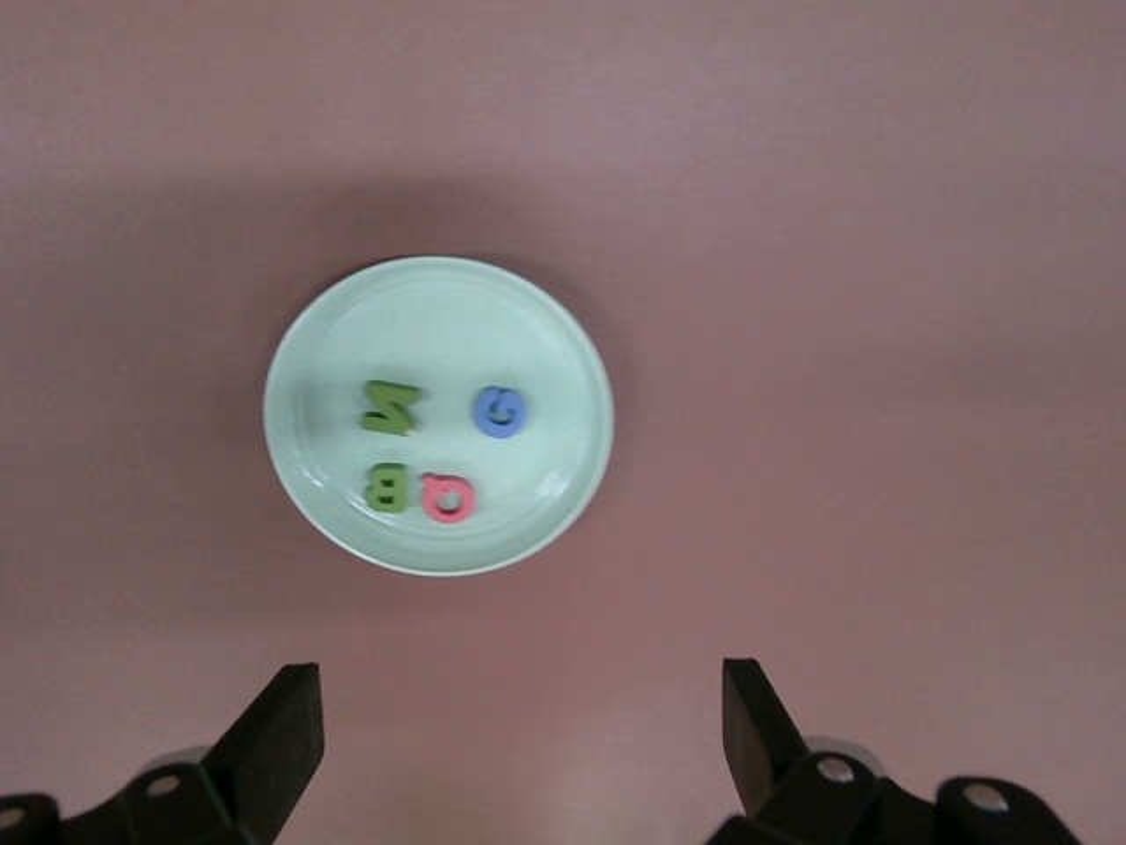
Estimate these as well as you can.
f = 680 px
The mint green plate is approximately 7.7 inches in width.
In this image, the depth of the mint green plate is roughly 15.4 inches.
